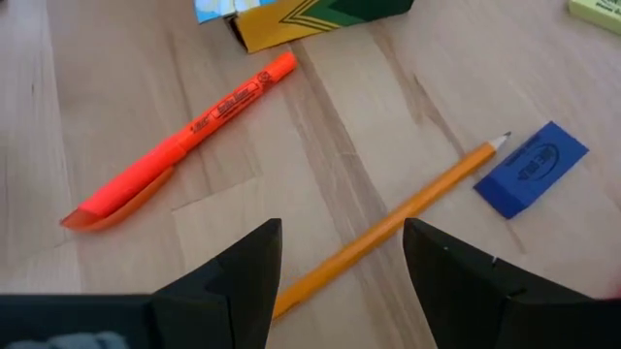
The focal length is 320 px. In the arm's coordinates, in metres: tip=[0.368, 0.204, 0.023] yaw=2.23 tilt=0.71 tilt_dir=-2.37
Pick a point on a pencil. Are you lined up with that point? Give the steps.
Pencil: at (388, 228)
Going straight down, the gripper lands at: (341, 241)
Gap right in the picture ≈ 0.020 m
Gap up in the picture ≈ 0.005 m
Picture right, in the arm's axes = (cos(yaw), sin(yaw)) = (cos(2.23), sin(2.23)) = (-0.612, 0.790)
Picture up, in the arm's axes = (-sin(yaw), cos(yaw)) = (-0.790, -0.612)
Move = gap right × picture right + gap up × picture up = 0.020 × (-0.612, 0.790) + 0.005 × (-0.790, -0.612) = (-0.016, 0.013) m
New position = tip + move = (0.368, 0.204) + (-0.016, 0.013) = (0.352, 0.217) m
Length of the move = √((-0.016)² + 0.013²) = 0.021 m
Lined up (within 0.02 m)? 0.021 ≥ 0.02, so no
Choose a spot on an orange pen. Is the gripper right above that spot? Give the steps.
Orange pen: at (185, 141)
Going straight down, the gripper lands at: (341, 241)
Gap right in the picture ≈ -0.074 m
Gap up in the picture ≈ 0.046 m
Picture right, in the arm's axes = (cos(yaw), sin(yaw)) = (cos(2.23), sin(2.23)) = (-0.612, 0.790)
Picture up, in the arm's axes = (-sin(yaw), cos(yaw)) = (-0.790, -0.612)
Move = gap right × picture right + gap up × picture up = -0.074 × (-0.612, 0.790) + 0.046 × (-0.790, -0.612) = (0.009, -0.087) m
New position = tip + move = (0.368, 0.204) + (0.009, -0.087) = (0.377, 0.117) m
Length of the move = √(0.009² + (-0.087)²) = 0.087 m
Lined up (within 0.02 m)? 0.087 ≥ 0.02, so no
